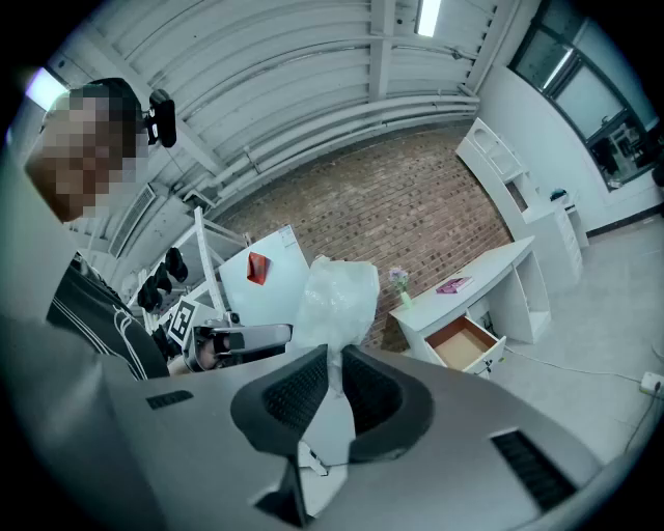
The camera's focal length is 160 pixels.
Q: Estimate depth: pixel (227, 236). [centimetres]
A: 123.1 cm from the camera.
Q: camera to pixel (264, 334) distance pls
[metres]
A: Maybe 0.162 m.
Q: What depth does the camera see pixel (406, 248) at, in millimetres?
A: Maybe 1447 mm.
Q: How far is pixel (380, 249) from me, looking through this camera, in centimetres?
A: I'd estimate 146.7 cm.
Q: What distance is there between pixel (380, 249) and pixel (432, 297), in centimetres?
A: Best guess: 63.6 cm.
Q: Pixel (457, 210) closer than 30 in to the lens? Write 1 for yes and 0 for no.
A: 0
